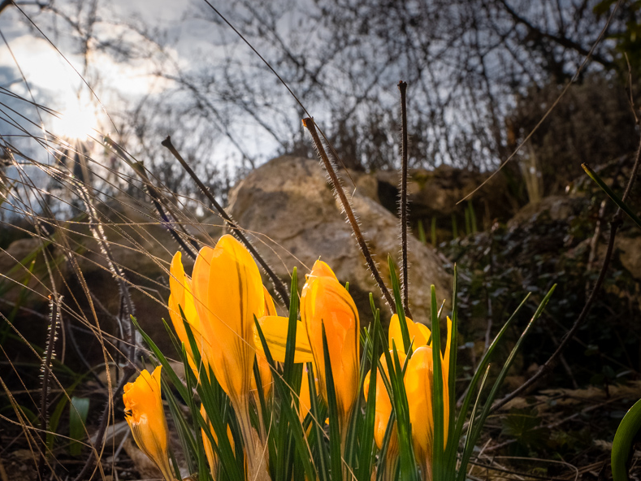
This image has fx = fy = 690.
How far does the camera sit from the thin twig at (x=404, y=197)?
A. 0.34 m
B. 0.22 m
B
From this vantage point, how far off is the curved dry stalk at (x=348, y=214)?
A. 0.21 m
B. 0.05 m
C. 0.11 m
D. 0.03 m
A
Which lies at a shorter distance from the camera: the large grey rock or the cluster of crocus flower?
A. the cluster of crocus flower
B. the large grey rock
A
